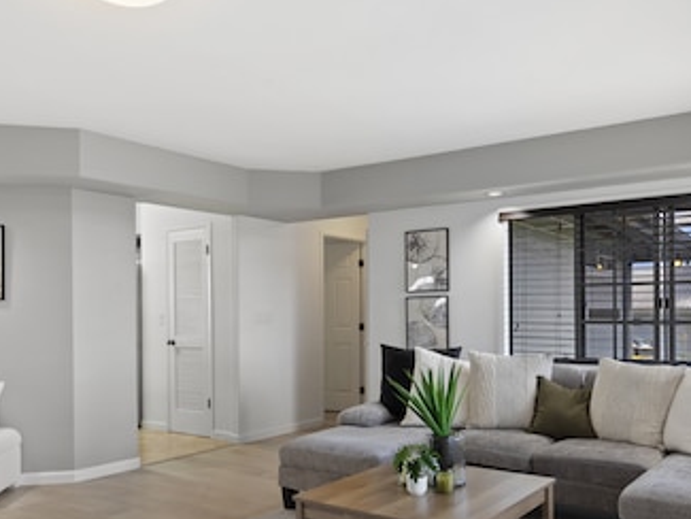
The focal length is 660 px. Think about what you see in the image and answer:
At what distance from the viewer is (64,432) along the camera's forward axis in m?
4.94

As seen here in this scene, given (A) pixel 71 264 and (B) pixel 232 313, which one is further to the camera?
(B) pixel 232 313

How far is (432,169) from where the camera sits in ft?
16.9

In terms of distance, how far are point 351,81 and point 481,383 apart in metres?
2.03

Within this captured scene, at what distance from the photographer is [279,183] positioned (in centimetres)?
581

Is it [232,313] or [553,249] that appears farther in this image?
[232,313]

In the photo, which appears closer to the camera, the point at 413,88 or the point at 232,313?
the point at 413,88

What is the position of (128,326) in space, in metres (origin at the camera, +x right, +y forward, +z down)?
(-1.65, 5.37, 0.54)

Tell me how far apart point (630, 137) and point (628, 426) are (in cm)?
186

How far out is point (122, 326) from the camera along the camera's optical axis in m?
5.32

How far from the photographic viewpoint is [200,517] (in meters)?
3.95

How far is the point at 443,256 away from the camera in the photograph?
5608 mm

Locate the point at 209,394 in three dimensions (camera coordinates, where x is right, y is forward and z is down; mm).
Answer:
(-1276, 6475, 1314)

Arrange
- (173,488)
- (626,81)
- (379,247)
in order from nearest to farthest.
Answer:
1. (626,81)
2. (173,488)
3. (379,247)

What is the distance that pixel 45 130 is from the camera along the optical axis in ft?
15.1

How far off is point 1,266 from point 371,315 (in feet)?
9.51

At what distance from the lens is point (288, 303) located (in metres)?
6.70

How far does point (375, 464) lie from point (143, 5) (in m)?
2.42

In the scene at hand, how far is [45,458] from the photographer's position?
492 cm

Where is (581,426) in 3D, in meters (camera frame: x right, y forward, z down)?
(1.40, 3.70, 0.99)

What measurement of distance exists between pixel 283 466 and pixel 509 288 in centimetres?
235

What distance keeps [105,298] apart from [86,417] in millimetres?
884

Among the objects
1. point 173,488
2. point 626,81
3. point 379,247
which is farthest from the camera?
point 379,247
